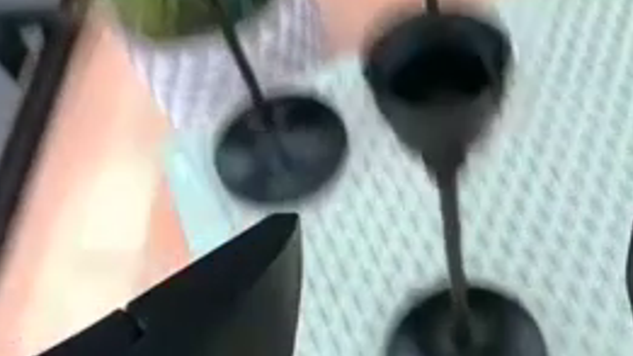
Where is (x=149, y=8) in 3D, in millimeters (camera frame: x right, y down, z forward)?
(-98, -101, 468)

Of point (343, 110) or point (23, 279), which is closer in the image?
point (343, 110)

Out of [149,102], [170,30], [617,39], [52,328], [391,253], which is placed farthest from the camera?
[149,102]

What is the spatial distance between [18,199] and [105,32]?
0.16 meters

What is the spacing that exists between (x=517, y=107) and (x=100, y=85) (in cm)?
36.3

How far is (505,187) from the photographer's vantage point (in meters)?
0.38

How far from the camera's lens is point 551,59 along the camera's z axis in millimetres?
410

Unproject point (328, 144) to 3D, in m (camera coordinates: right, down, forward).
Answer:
(0.007, -0.017, 0.396)

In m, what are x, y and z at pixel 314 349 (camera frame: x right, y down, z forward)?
(0.000, 0.075, 0.355)

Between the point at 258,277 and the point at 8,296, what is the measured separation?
51.3 centimetres

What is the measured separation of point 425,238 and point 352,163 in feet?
0.18

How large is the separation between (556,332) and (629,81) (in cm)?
14.3

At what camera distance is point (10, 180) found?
0.58m

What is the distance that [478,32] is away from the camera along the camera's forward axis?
192 mm

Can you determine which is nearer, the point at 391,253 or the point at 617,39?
the point at 391,253

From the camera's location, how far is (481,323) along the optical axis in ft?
1.06

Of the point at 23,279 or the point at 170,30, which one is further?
the point at 23,279

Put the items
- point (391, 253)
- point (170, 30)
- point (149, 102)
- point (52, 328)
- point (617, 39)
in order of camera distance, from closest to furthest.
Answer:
point (391, 253) < point (617, 39) < point (170, 30) < point (52, 328) < point (149, 102)

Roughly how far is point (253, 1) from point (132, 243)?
0.631 ft

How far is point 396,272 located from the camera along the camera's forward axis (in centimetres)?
36.6

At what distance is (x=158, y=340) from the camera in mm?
71

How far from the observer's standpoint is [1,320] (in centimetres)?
54.4

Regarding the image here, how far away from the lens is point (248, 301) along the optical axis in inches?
3.20
